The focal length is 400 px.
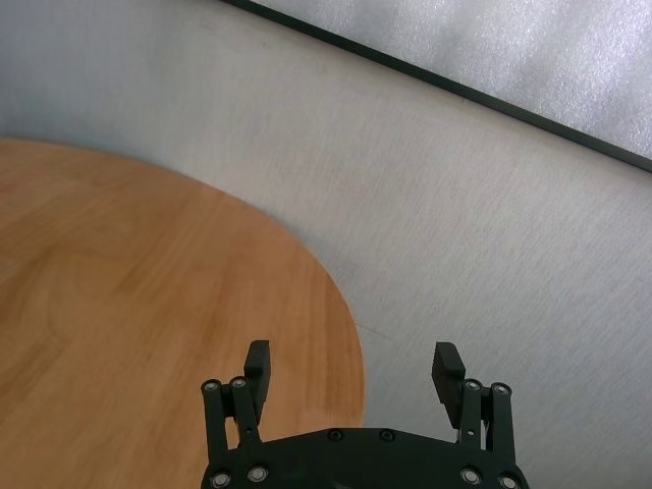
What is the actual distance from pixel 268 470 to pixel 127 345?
0.25 meters

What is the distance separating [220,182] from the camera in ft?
1.94

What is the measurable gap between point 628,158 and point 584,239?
0.358ft

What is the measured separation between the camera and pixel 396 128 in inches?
19.64

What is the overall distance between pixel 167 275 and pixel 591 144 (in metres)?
0.47

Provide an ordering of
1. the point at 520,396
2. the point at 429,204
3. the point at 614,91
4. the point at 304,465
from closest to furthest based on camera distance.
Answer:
the point at 304,465, the point at 614,91, the point at 429,204, the point at 520,396

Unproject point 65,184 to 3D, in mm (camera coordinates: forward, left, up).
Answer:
(470, 307, 73)

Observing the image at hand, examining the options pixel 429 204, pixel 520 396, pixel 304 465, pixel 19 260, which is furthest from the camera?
pixel 520 396

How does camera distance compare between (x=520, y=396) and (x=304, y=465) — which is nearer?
(x=304, y=465)

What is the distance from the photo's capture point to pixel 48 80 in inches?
23.52

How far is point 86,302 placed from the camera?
0.33 m

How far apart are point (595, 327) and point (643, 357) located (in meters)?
0.07

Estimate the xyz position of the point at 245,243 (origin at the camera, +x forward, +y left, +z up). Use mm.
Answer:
(491, 99, 3)

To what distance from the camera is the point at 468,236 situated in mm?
530

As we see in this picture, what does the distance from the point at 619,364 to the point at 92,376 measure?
2.071 feet

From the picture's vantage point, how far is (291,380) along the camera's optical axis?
0.33m

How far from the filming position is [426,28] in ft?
1.41

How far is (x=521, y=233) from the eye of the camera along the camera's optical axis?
0.51 meters

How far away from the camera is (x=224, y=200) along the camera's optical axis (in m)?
0.57

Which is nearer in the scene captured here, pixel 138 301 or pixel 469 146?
pixel 138 301

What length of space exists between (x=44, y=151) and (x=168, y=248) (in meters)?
0.25

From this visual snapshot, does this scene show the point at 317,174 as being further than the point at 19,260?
Yes

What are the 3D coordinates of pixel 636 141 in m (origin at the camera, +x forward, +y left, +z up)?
(0.421, -0.328, 0.112)
